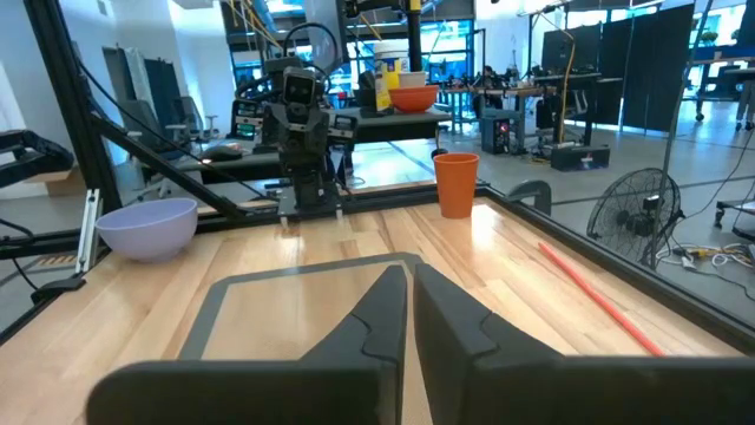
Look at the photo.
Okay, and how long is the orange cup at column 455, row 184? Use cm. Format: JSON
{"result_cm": 12.6}
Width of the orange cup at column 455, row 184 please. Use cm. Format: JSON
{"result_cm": 7.1}
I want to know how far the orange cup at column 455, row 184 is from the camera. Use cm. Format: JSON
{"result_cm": 67.9}
